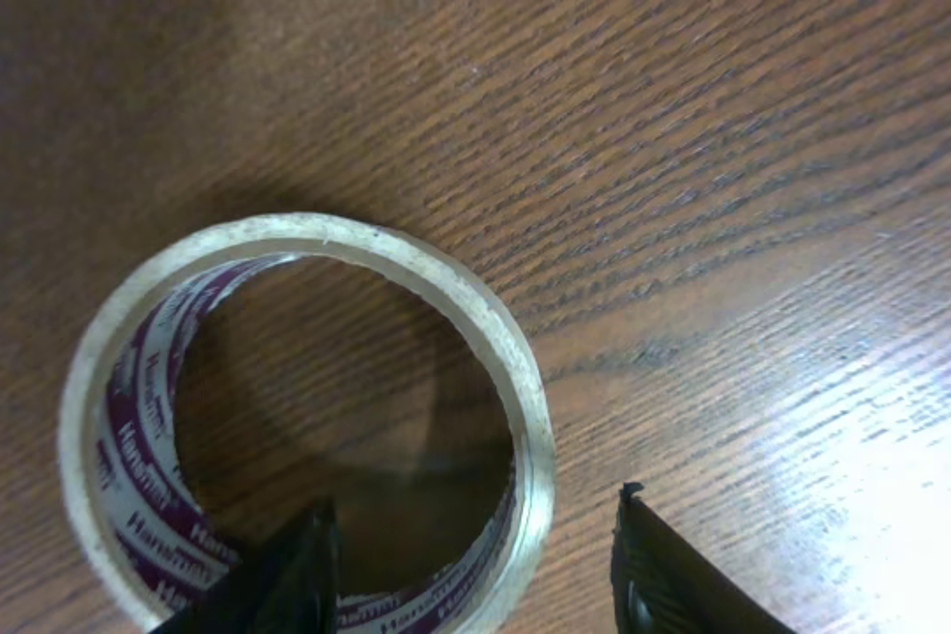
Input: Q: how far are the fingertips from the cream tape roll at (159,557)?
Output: Distance is 0.068 m.
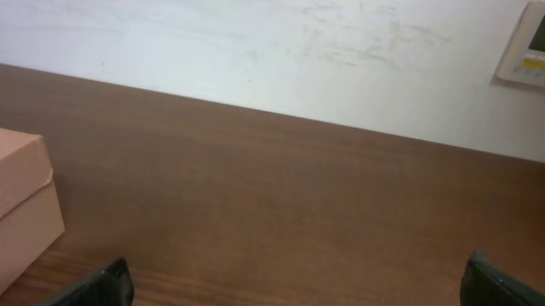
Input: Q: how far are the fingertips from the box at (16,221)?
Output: Distance is 0.253 m.
